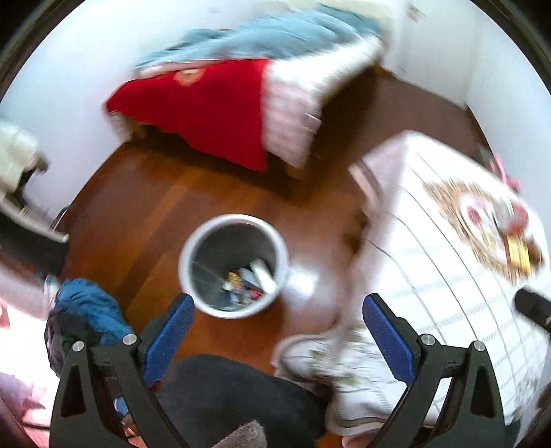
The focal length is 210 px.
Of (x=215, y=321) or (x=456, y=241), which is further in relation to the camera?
(x=215, y=321)

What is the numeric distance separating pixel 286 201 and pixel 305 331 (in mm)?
498

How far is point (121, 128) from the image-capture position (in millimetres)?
1102

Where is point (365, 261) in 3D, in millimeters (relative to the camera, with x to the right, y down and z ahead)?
(150, 47, 334)

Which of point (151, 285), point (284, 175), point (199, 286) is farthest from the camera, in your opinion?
point (284, 175)

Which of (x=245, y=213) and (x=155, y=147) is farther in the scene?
(x=155, y=147)

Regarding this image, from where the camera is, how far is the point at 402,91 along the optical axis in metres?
1.403

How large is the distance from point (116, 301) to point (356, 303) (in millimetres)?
922

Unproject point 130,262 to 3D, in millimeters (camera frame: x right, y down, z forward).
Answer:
(-658, 130, 770)

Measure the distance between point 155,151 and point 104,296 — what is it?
3.280 feet

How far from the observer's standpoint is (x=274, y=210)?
32.57 inches

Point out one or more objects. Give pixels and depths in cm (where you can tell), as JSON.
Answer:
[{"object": "bed", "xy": [240, 103], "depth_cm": 61.7}, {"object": "red blanket", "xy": [206, 114], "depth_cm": 71.5}, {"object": "white checked cloth", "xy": [447, 261], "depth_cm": 23.9}, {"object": "pale blue cover", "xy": [269, 37]}, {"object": "bin", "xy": [234, 265], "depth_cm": 63.8}]

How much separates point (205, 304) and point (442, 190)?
526mm

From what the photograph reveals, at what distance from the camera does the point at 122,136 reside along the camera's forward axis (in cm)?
120.6

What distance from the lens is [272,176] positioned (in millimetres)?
916

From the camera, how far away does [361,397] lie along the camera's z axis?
17.6 cm

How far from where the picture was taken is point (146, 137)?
50.32 inches

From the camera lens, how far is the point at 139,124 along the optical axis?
4.011 ft
